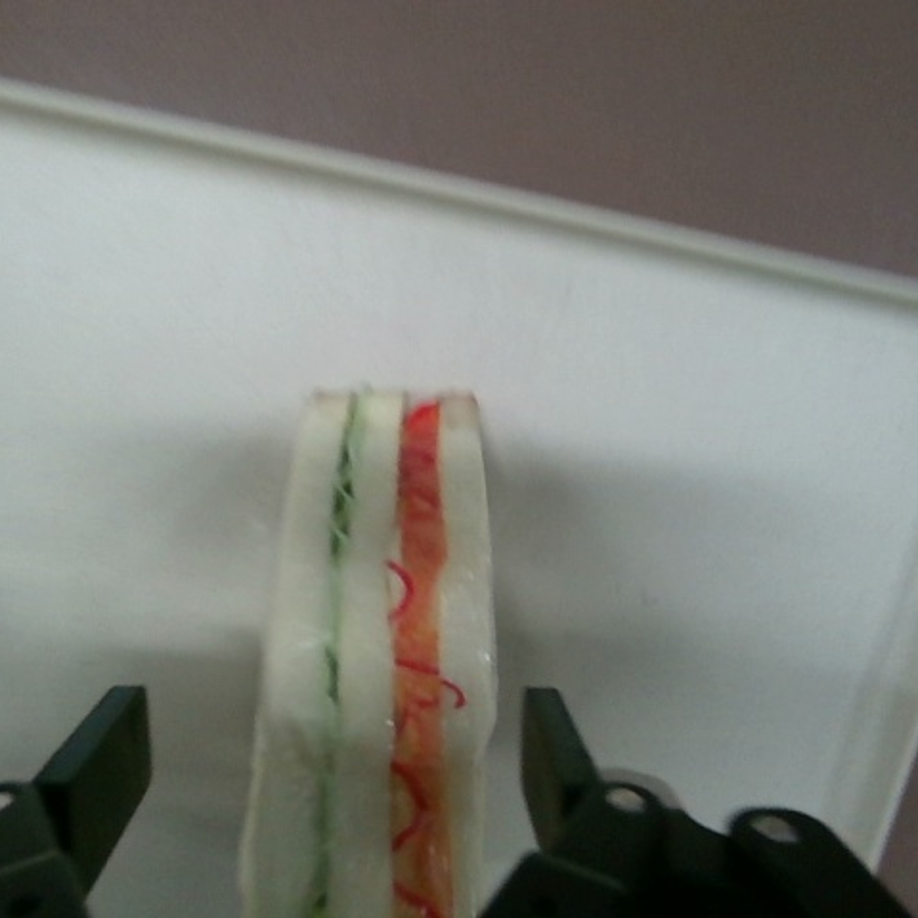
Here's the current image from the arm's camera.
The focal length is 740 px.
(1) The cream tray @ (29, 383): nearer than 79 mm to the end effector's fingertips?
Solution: No.
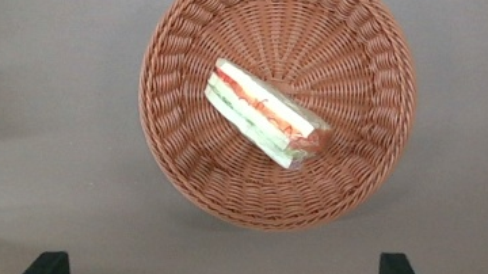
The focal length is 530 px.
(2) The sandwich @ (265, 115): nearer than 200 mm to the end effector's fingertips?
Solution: No.
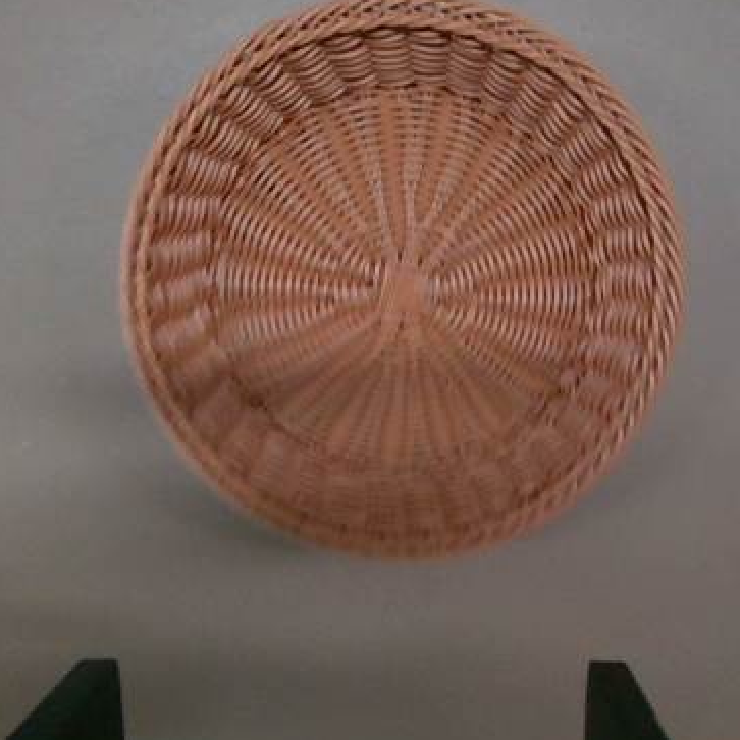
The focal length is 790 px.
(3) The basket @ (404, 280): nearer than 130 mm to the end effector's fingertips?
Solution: No.
